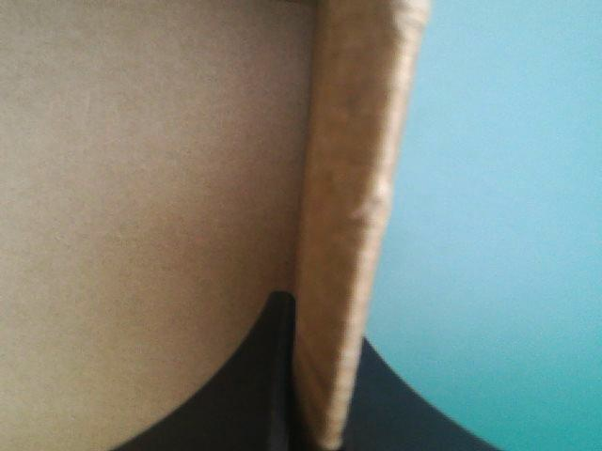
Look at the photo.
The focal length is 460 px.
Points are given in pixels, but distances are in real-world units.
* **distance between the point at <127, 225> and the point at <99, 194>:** 1.3 cm
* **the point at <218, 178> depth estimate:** 15.4 cm
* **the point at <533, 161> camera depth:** 17.6 cm
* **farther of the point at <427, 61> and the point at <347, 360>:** the point at <427, 61>
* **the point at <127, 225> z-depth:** 15.6 cm
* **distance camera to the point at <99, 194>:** 15.3 cm
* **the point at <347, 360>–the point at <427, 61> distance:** 13.2 cm
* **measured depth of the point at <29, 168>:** 14.9 cm
